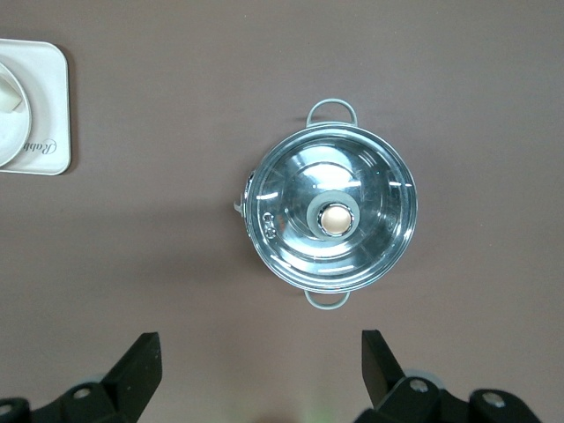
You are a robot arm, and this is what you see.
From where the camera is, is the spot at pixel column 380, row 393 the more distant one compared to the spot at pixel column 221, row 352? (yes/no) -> No
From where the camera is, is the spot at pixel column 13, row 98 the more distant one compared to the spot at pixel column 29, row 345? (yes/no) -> No
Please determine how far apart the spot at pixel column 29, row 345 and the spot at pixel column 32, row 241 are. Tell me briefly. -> ~8 in
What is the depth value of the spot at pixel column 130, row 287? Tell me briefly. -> Roughly 25 in.
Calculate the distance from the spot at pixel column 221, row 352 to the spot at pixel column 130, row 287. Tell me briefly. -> Just about 8 in.
